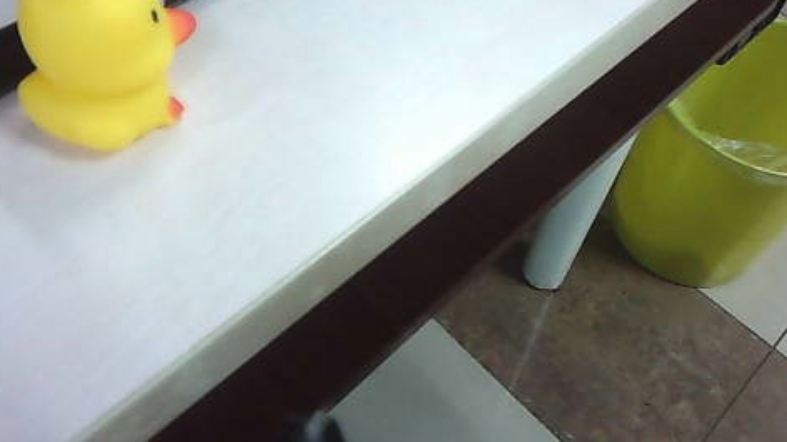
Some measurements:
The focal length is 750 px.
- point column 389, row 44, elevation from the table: 0 millimetres
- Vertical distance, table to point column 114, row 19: 41 millimetres
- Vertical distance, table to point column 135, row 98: 17 millimetres
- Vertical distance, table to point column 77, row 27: 40 millimetres
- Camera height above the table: 164 millimetres
